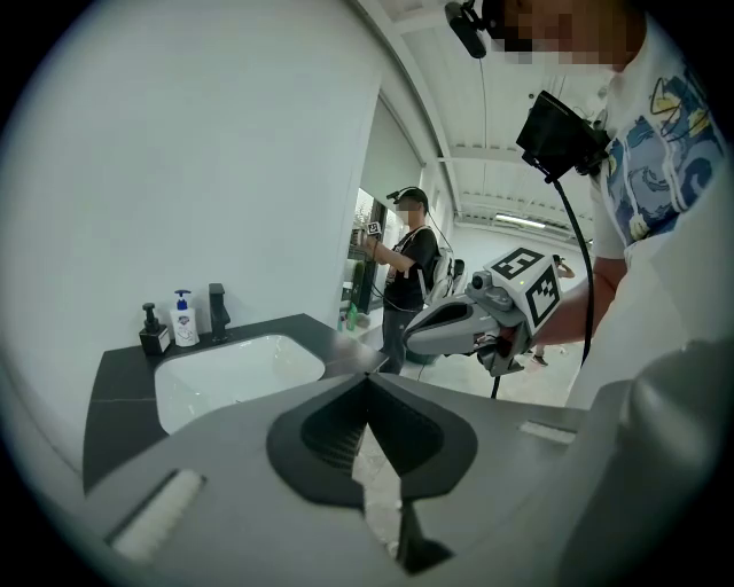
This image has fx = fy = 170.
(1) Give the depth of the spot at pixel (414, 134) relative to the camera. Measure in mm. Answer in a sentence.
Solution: Along the camera's viewing axis, the spot at pixel (414, 134) is 1450 mm out.
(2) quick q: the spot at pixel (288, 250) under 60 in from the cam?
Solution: yep
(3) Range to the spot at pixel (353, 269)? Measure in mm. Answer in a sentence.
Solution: The spot at pixel (353, 269) has a depth from the camera of 1732 mm.
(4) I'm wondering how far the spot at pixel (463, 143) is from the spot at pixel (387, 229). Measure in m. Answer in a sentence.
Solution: The distance of the spot at pixel (387, 229) from the spot at pixel (463, 143) is about 1.723 m.
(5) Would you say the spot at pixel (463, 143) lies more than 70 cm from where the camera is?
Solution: yep
